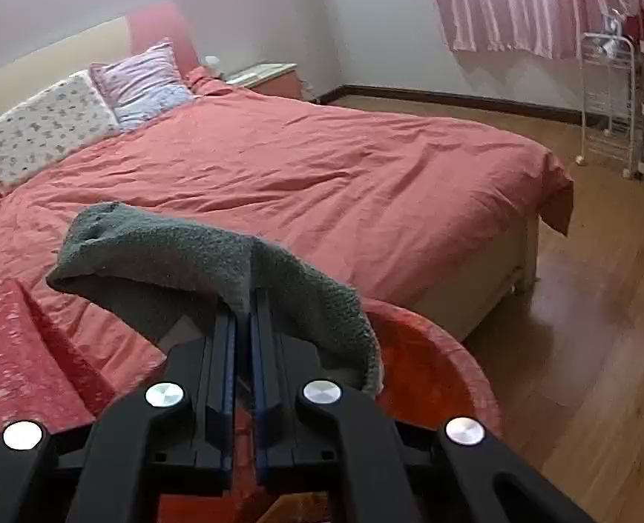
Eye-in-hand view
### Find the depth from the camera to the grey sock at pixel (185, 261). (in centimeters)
11 cm.

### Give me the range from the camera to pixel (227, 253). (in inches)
Around 4 in.

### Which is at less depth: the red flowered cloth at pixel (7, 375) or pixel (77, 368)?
The red flowered cloth at pixel (7, 375) is the nearer one.

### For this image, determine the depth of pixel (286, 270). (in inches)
Roughly 4 in from the viewpoint.

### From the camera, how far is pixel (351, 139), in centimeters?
124 cm.

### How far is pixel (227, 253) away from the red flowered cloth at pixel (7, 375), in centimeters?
Around 36 cm, point to point.

